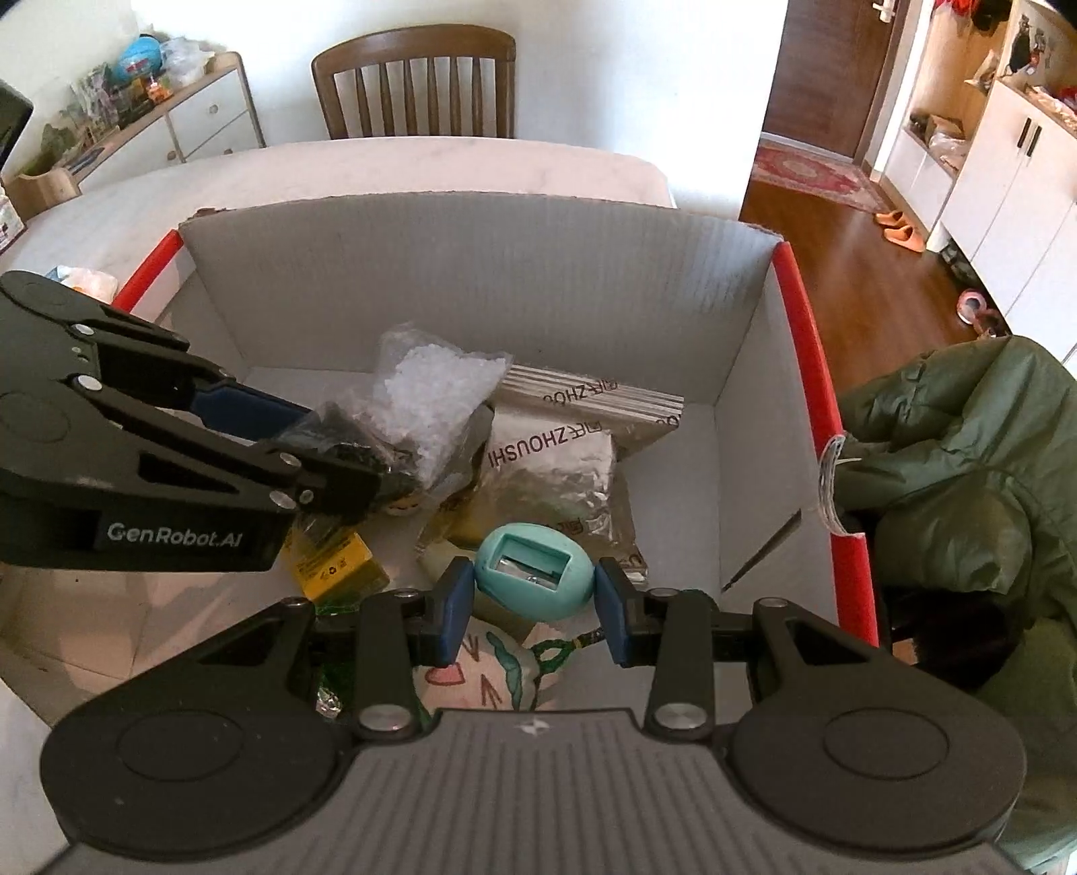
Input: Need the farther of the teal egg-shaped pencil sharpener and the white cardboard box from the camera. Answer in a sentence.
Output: Checking the teal egg-shaped pencil sharpener against the white cardboard box, the farther from the camera turns out to be the white cardboard box.
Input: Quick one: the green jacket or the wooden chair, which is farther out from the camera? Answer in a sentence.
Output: Of the wooden chair and the green jacket, the one farther from the camera is the wooden chair.
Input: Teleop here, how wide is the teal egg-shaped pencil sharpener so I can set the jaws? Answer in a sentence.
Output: The real-world width of the teal egg-shaped pencil sharpener is close to 0.035 m.
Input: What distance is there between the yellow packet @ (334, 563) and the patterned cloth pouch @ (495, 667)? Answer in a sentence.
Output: distance from the yellow packet to the patterned cloth pouch is roughly 0.074 m
